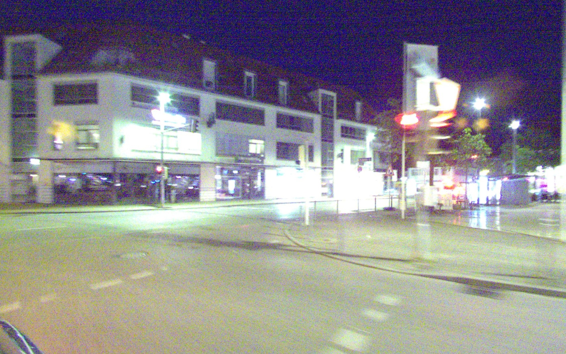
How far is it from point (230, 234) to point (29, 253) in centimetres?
542

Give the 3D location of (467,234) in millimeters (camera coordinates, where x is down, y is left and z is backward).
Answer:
(1702, -5645, -9929)

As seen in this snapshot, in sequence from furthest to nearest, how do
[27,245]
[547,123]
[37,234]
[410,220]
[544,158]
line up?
[547,123] → [544,158] → [410,220] → [37,234] → [27,245]

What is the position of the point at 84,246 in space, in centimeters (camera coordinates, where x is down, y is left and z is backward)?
(185, 546, -906)

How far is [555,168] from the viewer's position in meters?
37.7

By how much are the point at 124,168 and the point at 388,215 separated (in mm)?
20593

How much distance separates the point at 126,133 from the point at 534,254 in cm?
2708

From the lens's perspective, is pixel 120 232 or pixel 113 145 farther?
pixel 113 145

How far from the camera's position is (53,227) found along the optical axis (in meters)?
12.8

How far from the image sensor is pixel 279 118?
37179mm

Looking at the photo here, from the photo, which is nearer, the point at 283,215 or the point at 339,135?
the point at 283,215

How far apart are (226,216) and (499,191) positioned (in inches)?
972

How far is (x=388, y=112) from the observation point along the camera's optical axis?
20078mm

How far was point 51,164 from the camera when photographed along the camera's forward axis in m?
26.7

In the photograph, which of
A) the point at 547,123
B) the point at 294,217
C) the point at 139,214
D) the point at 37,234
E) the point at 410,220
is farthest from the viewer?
the point at 547,123

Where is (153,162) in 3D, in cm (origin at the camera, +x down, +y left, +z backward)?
(-117, 1045, -2663)

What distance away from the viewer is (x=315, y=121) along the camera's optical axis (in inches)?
1618

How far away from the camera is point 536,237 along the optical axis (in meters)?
8.85

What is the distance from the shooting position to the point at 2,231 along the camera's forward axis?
11791 mm

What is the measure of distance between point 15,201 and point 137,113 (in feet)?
41.3

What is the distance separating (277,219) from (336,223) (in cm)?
385

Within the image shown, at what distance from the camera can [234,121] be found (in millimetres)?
33409

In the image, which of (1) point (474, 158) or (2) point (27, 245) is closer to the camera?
(2) point (27, 245)
